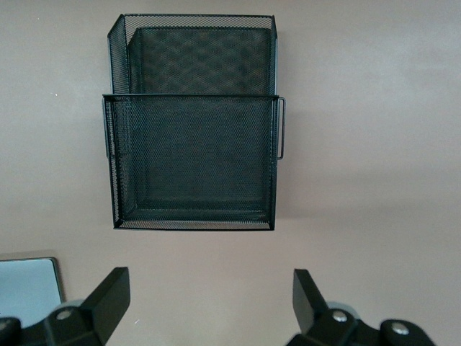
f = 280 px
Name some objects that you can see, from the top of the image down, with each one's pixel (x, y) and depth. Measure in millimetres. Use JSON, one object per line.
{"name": "black wire mesh basket", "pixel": [194, 114], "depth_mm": 521}
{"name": "smartphone", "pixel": [30, 289], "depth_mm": 615}

